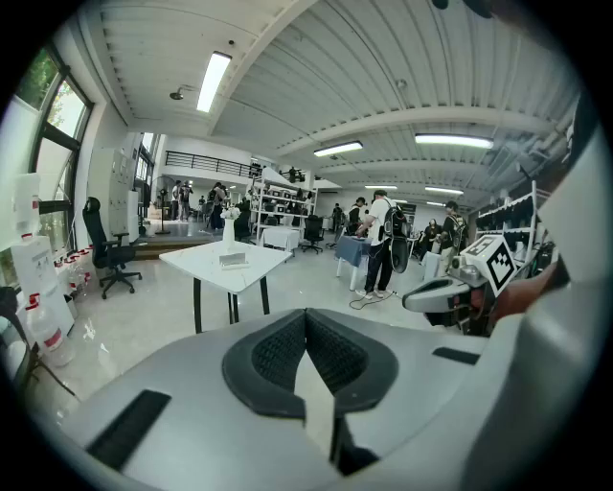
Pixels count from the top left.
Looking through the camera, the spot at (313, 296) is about 2.0 metres away.
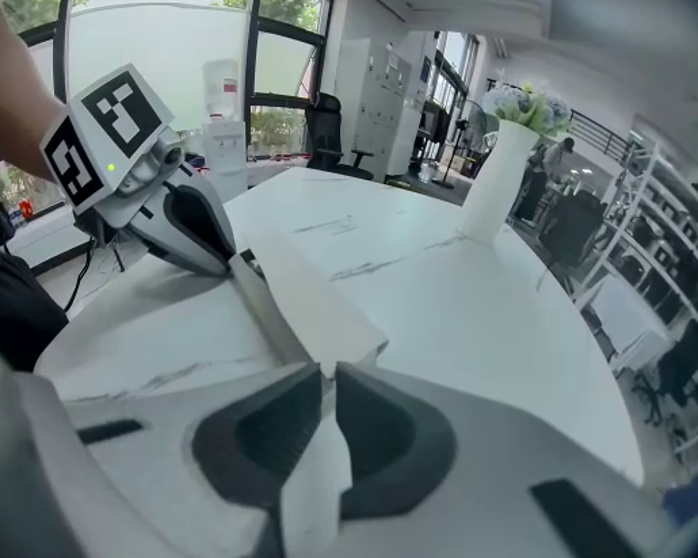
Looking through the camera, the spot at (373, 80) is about 1.7 metres away.
